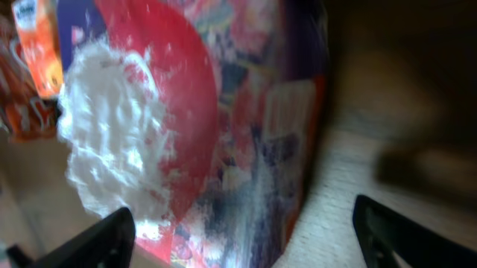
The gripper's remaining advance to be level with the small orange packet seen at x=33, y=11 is 11.3 cm.
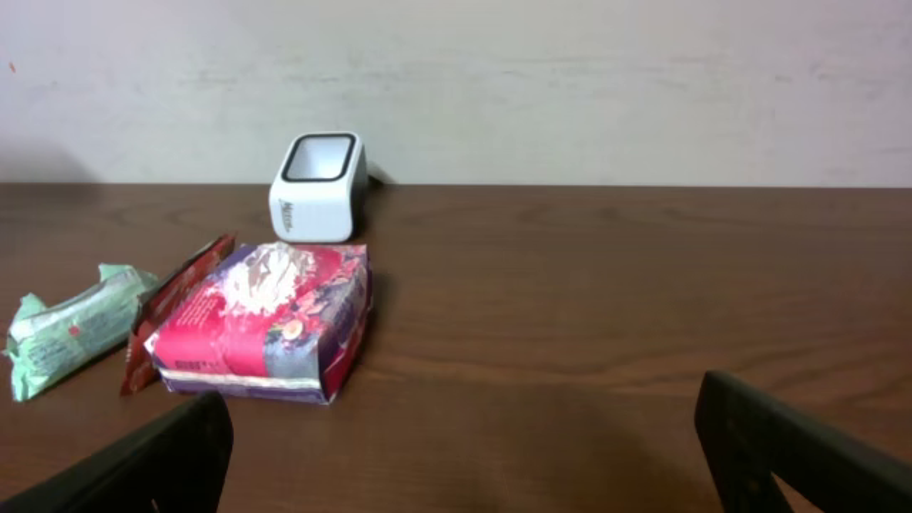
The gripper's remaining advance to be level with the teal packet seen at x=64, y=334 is 20.3 cm.
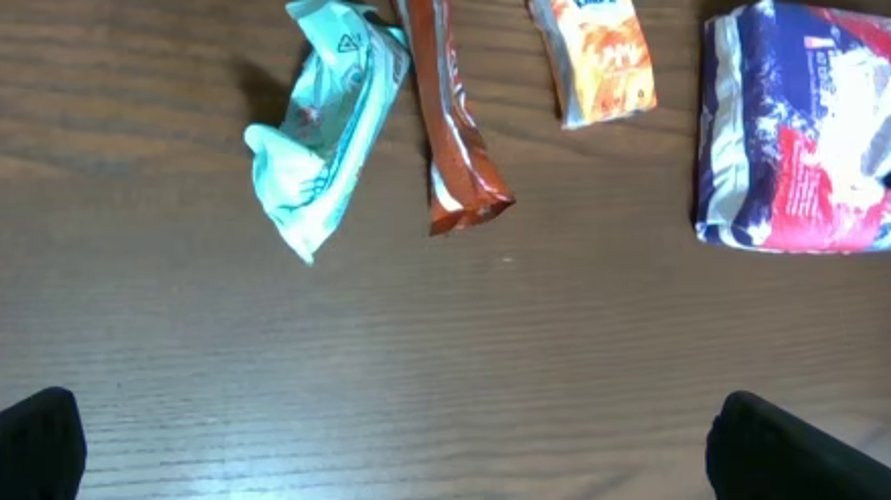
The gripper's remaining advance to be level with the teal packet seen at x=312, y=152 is 18.9 cm.
